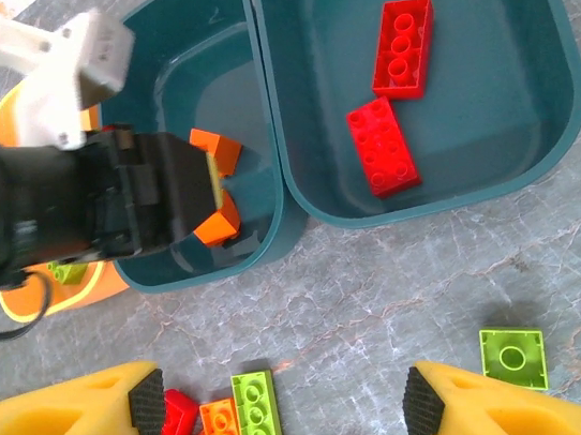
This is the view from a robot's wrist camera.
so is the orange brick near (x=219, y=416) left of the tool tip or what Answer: Yes.
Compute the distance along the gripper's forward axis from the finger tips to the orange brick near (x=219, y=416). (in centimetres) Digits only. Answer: 16.5
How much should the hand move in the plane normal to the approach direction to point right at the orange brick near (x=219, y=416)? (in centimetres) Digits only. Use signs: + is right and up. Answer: [-5.1, -21.5]
